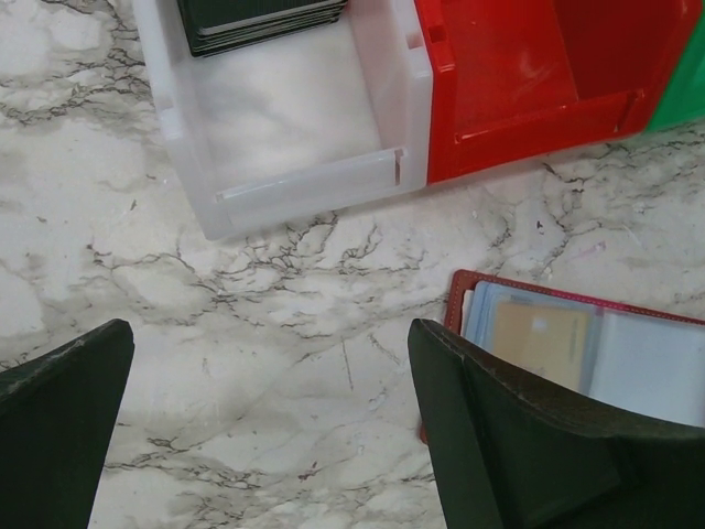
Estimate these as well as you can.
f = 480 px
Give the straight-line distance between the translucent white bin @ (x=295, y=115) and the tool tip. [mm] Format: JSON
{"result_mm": 172}
